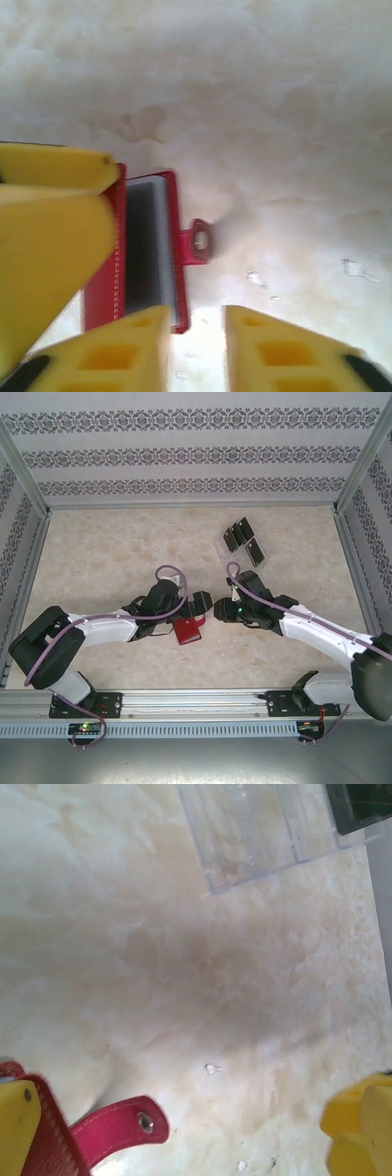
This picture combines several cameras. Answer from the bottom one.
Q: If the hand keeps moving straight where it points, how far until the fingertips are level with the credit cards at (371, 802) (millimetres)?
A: 186 mm
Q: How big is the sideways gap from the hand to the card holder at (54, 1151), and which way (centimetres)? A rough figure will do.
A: 6 cm left
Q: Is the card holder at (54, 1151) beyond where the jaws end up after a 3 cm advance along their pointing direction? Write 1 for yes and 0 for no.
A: 0
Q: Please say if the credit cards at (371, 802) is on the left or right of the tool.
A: Right
